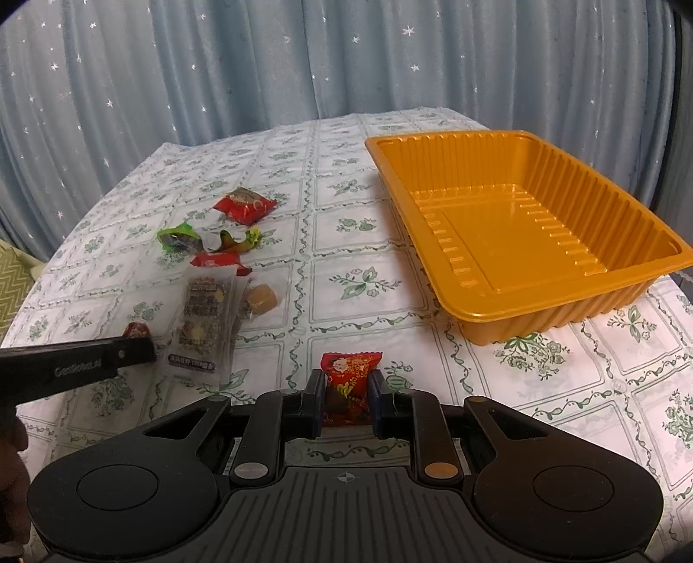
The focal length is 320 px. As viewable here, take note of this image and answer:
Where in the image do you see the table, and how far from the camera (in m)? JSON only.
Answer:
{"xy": [563, 390], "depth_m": 0.157}

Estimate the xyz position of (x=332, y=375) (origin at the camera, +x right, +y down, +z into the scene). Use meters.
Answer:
(-0.006, 0.033, 0.138)

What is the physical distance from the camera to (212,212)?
0.383 metres

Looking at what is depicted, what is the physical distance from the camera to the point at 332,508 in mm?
47

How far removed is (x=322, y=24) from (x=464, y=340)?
0.772 metres

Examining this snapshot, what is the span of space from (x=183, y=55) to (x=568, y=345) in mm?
953

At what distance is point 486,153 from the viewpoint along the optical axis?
327 millimetres

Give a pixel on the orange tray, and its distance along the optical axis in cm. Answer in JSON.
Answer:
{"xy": [542, 299], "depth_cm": 13.1}

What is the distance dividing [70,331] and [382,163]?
362 millimetres

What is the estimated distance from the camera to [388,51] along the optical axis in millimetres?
626

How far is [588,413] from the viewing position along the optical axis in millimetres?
142

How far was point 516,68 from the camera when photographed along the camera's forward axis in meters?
0.652

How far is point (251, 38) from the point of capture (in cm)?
56.8

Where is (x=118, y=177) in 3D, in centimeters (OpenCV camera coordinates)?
(-70.3, -37.8, 76.9)

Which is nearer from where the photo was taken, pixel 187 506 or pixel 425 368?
pixel 187 506

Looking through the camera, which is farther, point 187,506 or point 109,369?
point 109,369

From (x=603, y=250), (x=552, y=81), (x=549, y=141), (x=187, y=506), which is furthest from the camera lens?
(x=549, y=141)

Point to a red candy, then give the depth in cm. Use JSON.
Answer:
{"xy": [349, 381], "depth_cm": 13.6}

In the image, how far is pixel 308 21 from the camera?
1.796 ft

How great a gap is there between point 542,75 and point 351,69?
52.9cm
